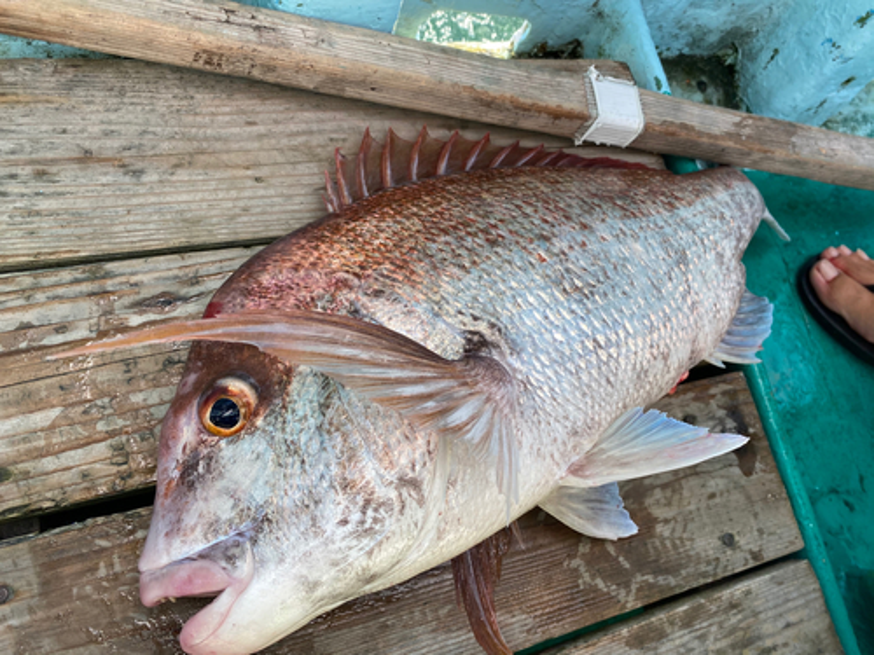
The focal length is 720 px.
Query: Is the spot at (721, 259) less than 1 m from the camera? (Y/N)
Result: Y
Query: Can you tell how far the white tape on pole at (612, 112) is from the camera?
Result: 0.50 m
